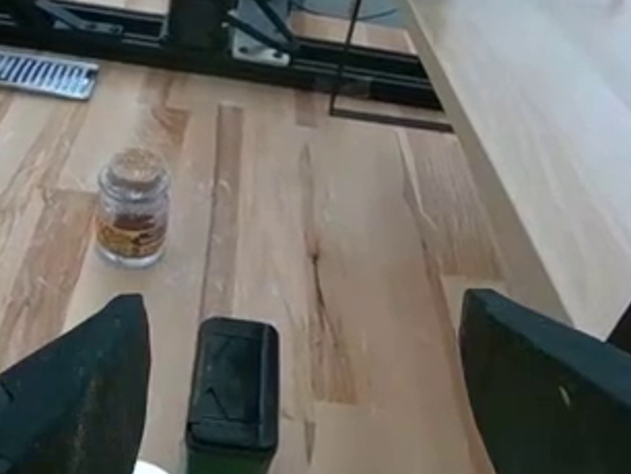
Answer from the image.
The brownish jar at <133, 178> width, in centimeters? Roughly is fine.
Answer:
4
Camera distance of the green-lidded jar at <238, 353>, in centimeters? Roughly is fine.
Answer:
25
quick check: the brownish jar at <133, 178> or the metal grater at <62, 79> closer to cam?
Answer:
brownish jar
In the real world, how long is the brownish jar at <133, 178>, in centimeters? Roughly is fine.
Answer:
7
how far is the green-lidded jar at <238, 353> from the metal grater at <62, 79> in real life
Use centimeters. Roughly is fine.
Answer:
37
